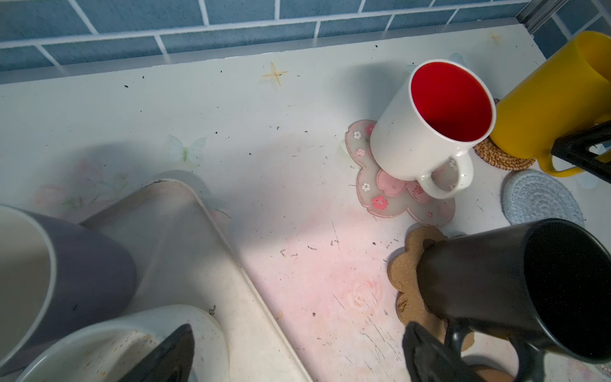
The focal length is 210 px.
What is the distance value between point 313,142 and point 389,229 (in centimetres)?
12.8

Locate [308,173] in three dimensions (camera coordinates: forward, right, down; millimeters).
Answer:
(245, 11, -31)

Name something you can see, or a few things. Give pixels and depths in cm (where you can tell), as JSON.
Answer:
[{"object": "lavender cup", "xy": [85, 268], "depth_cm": 13.7}, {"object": "pink flower coaster", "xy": [390, 198], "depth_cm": 24.9}, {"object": "cream cup", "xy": [98, 344]}, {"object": "woven rattan coaster", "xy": [502, 161], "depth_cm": 27.9}, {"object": "brown paw-print coaster", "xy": [404, 275], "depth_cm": 22.5}]

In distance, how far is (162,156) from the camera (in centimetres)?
22.7

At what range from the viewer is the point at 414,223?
24.6 centimetres

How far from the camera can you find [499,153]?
281mm

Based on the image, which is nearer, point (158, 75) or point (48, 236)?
point (48, 236)

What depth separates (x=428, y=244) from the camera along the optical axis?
238 mm

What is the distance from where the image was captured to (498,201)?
0.883 feet

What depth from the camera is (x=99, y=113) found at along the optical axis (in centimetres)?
23.1

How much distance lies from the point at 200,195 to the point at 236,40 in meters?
0.221

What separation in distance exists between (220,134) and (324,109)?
5.19 inches

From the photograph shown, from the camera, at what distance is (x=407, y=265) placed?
0.748ft

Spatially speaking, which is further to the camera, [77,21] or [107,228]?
[77,21]

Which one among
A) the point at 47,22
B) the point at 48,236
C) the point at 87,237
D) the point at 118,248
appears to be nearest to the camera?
the point at 48,236

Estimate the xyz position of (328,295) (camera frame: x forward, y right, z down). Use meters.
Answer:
(0.214, 0.030, 0.086)

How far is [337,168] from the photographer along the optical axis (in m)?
0.252

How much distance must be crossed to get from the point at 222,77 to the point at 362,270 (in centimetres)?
26.9
